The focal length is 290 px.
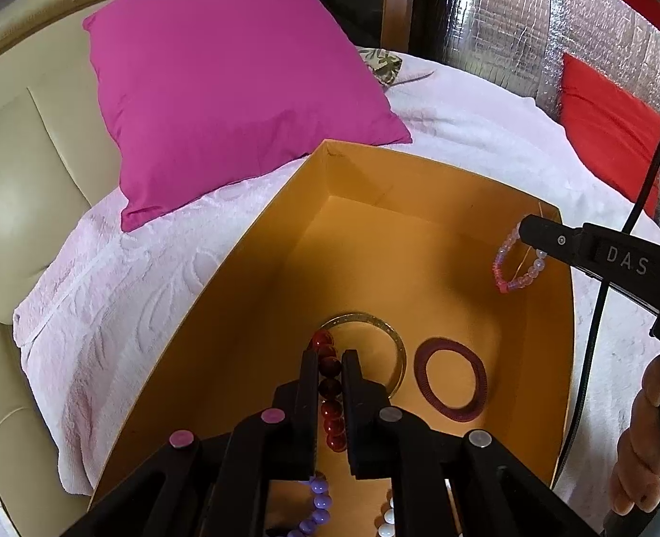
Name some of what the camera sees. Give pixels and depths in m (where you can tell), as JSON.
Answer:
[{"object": "orange box", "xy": [250, 290], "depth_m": 0.187}, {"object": "cream leather headboard", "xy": [7, 205]}, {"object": "red bead bracelet", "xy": [330, 386]}]

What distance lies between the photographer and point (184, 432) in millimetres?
65

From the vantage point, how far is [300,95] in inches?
11.20

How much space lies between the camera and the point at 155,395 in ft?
0.392

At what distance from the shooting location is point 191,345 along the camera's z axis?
14.2cm

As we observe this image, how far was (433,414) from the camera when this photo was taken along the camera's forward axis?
15.1 centimetres

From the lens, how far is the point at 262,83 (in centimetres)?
26.1

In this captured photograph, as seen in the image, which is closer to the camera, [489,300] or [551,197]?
[489,300]

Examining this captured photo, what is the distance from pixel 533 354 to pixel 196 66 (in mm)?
386

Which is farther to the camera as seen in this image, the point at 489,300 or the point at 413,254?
the point at 413,254

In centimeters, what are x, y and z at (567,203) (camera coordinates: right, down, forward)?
(35.5, -10.2, 32.2)

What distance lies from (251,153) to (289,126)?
5.0 centimetres

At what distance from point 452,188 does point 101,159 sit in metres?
0.394

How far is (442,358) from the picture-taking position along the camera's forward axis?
0.173 metres

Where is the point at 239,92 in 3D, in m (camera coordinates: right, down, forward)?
(-0.091, -0.181, 0.249)

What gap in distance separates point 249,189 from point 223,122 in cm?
7.7

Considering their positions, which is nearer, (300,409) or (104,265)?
(300,409)

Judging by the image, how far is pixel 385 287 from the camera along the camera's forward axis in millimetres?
209
